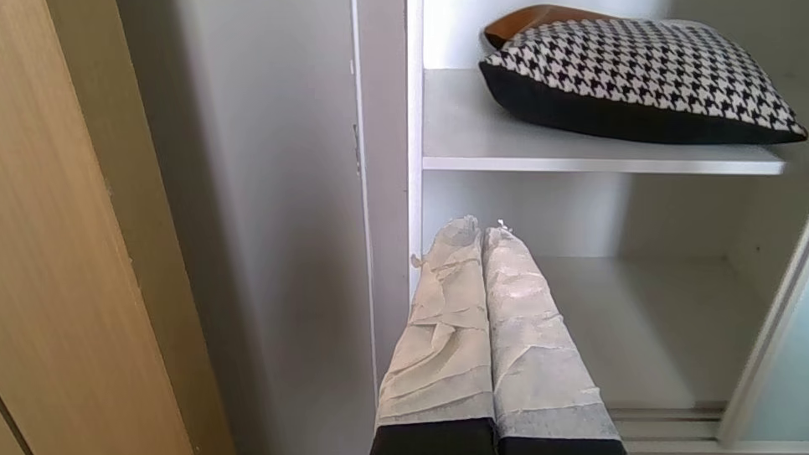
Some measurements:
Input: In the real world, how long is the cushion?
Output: Approximately 383 millimeters
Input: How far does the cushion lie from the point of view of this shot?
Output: Approximately 705 millimeters
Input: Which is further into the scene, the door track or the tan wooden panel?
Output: The door track
